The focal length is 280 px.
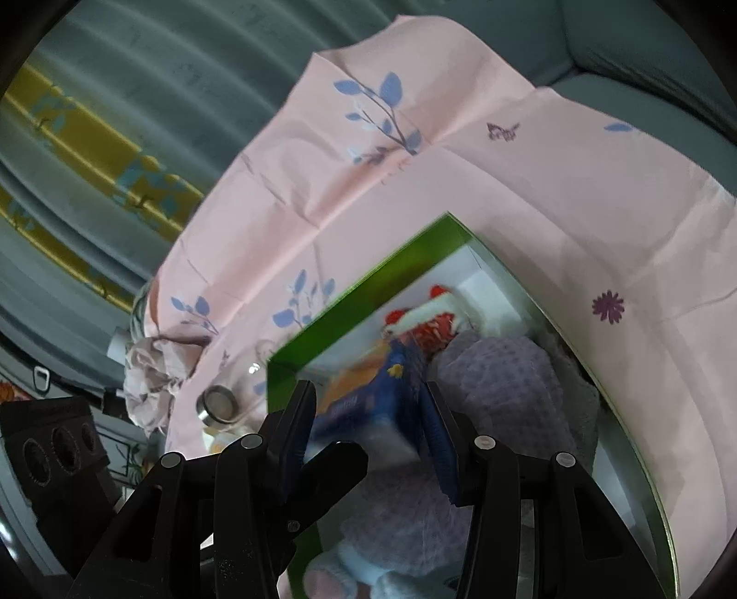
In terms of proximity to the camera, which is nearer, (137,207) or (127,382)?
(127,382)

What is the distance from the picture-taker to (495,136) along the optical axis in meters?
0.300

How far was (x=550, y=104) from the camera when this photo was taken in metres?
0.264

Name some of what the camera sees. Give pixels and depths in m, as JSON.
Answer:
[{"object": "green box", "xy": [331, 323], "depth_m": 0.233}, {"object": "blue tissue pack", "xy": [369, 405], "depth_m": 0.101}]

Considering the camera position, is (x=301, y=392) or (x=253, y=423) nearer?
(x=301, y=392)

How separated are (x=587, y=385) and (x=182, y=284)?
2.298ft

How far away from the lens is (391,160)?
1.363 ft

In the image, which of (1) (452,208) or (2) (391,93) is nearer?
(1) (452,208)

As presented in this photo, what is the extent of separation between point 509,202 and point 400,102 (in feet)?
0.833

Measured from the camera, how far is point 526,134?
0.886 ft

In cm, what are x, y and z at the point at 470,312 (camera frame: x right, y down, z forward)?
(8.4, -0.2, 21.8)

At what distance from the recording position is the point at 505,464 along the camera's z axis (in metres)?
0.064

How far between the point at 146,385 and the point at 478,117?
3.040 ft

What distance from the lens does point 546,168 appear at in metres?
0.233

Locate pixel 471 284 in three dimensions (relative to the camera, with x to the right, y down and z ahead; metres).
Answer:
(0.089, -0.025, 0.227)

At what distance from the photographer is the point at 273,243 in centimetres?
51.1

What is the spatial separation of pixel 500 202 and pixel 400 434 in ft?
0.831

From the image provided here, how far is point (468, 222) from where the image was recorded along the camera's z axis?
0.870ft
